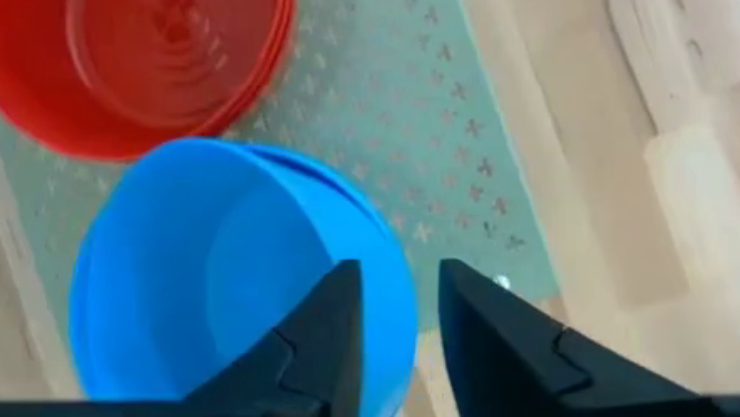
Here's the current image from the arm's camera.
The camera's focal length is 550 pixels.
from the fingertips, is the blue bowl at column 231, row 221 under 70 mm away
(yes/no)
No.

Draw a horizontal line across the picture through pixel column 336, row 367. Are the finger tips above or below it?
Above.

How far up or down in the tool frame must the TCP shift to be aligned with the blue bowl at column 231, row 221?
26 mm down.

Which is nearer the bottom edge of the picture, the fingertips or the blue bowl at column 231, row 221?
The fingertips.

